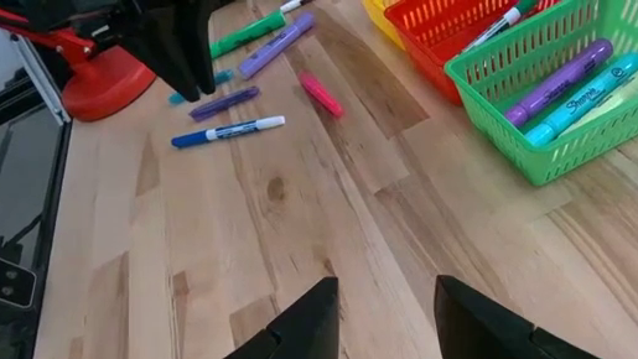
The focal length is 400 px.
Scanning sideways across the image, starting from which edge, left or right, would the purple marker located at (597,53) turn up sooner? right
Which side of the gripper, left or right, faces away from the teal marker located at (613,76) in the camera image? left
Suppose a hand presses on the camera-view right side of the teal marker located at (613,76) and shoves it sideways; will the teal marker located at (613,76) go away from the gripper or toward the gripper? toward the gripper
Exchanging the pink marker located at (311,84) with the purple marker located at (597,53), does the pink marker located at (311,84) travel toward the image's left or right side? right
Would a line sliding down from the top of the photo reach the purple marker located at (597,53) before the blue-and-white marker located at (239,129)? yes
